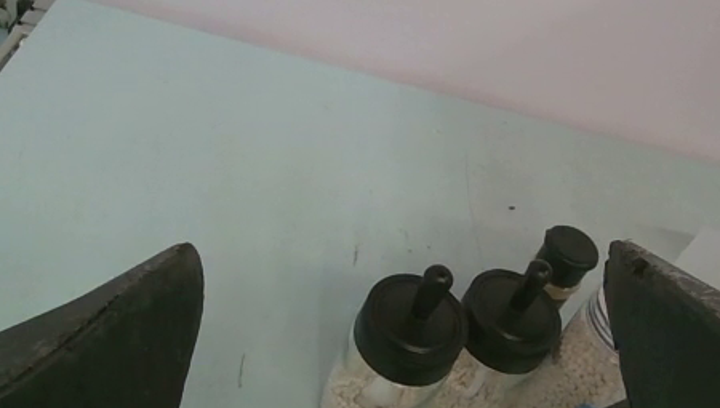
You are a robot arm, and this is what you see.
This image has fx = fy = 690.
Relative to the camera, pixel (543, 10) sits at a depth of 27.4 inches.
The image puts pixel (418, 221) at a depth of 23.9 inches.
From where the picture was taken, pixel (575, 40) is about 28.3 inches away.
Straight-line distance, pixel (706, 256) to pixel (543, 10): 11.6 inches.
The camera sees pixel (706, 256) at a depth of 25.1 inches.
Pixel (184, 114) lies at a distance from pixel (15, 56) of about 6.0 inches.
The estimated depth of pixel (184, 114) from the camera is 24.6 inches.
Between pixel (575, 40) and pixel (412, 31), the distance is 7.0 inches.
